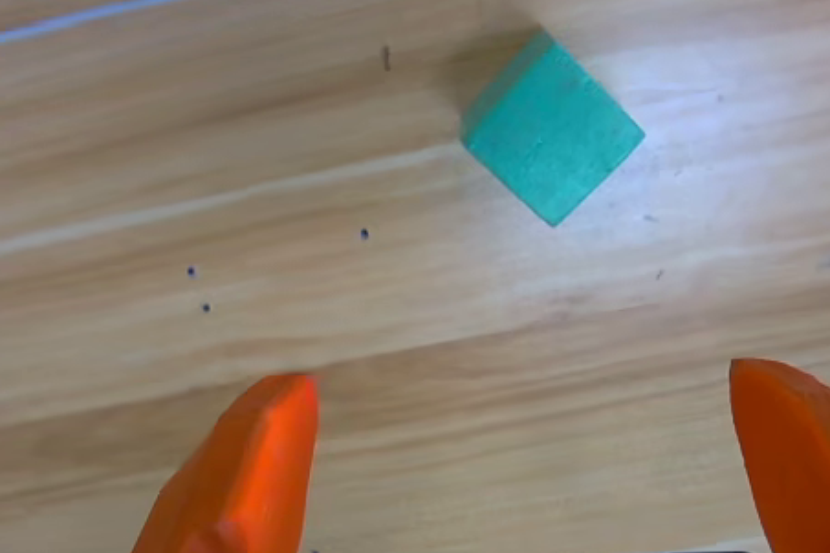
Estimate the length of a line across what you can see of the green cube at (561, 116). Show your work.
Real size: about 3.9 cm
Opposite edges: (500, 178), (595, 82)
Size in pixels = sqrt((595 - 500)^2 + (178 - 82)^2) = 135 px
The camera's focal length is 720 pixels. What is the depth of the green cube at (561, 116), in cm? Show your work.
Depth = focal length * real size / size in pixels = 720 * 3.9 / 135 = 20.8 cm
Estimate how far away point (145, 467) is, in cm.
32.4
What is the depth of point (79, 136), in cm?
25.2
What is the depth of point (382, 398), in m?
0.308
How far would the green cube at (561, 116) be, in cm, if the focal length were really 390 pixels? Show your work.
Depth = focal length * real size / size in pixels = 390 * 3.9 / 135 = 11.3 cm
